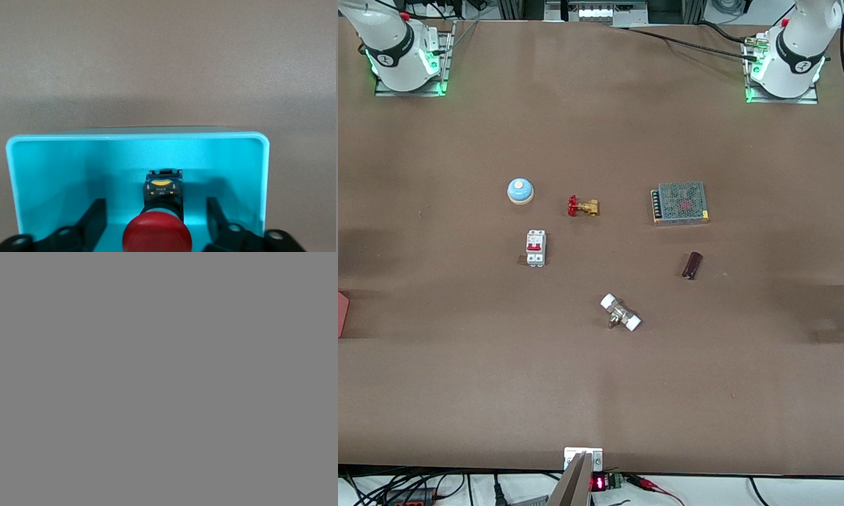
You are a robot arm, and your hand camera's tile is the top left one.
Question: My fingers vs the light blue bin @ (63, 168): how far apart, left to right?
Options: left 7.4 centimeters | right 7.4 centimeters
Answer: left 7.4 centimeters

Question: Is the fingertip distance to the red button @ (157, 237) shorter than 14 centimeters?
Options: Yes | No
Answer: Yes

